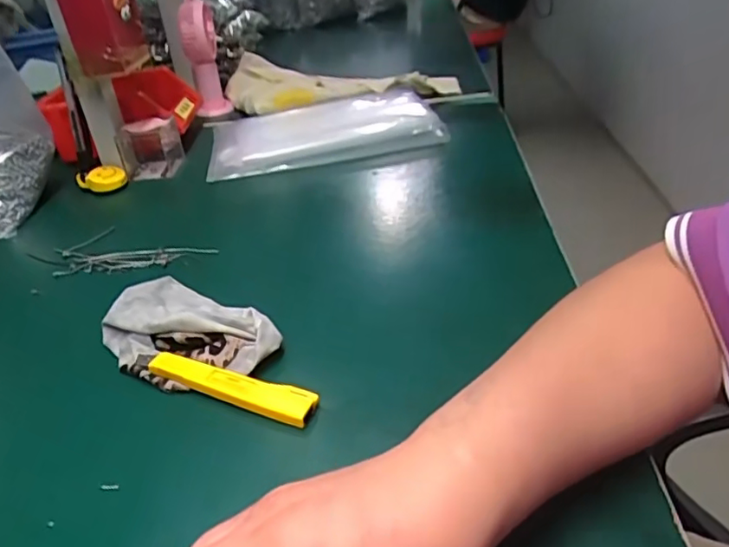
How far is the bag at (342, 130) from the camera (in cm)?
70.6
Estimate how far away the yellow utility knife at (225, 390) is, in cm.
35.5
